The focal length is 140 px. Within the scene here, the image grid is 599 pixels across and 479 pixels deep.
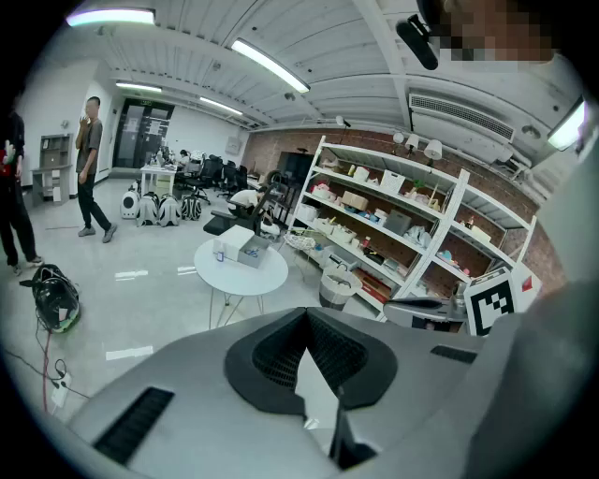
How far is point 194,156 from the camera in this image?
2.96m

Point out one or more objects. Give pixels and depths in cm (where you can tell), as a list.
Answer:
- box (253, 252)
- table (234, 273): 59.2 cm

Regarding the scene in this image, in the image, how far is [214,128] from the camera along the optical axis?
146.58 inches

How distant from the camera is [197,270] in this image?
51.3 cm

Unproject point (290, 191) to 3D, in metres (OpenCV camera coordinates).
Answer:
(-0.264, -1.046, 2.997)

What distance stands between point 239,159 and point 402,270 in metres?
6.20

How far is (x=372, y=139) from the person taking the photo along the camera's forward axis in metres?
2.04

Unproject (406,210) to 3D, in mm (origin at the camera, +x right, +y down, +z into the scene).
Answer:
(1533, -416, 1802)

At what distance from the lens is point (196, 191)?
2801 mm

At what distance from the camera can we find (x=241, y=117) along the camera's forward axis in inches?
143.01

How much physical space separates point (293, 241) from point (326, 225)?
1.866ft

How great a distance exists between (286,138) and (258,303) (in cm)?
401.2

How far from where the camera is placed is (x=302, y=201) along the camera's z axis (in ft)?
7.84

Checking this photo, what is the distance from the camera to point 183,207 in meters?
1.90

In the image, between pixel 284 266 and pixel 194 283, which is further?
pixel 194 283

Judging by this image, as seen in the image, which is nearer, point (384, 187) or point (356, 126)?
point (384, 187)

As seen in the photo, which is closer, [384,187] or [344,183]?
[384,187]

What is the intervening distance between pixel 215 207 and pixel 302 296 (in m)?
2.87
